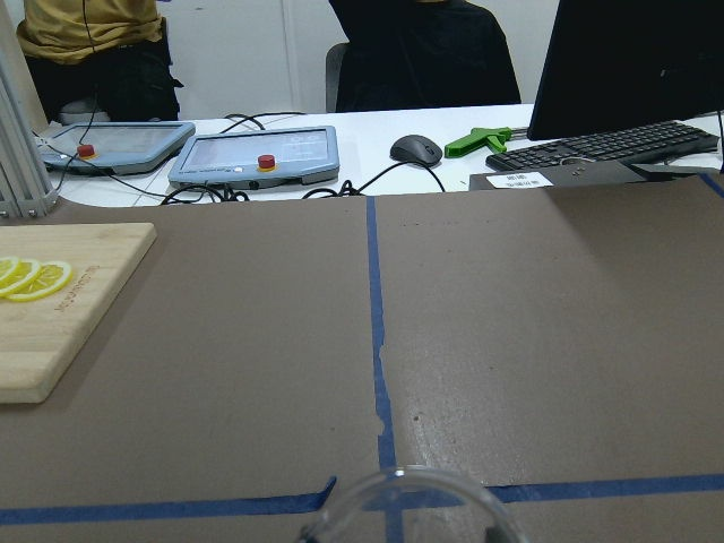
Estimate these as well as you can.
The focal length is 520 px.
(1) how far away is point (611, 244) from the camera in this shot
Answer in mm.
Solution: about 516 mm
(2) what is distance of point (360, 353) to the camera
Answer in mm.
Solution: about 398 mm
(3) Which is the closer of the two, point (248, 380) or point (390, 203)?
Solution: point (248, 380)
(4) So how far away from us is point (660, 401) in this picture, in mm?
Solution: about 348 mm
(5) Point (196, 496) — depth, in mm?
Solution: about 301 mm
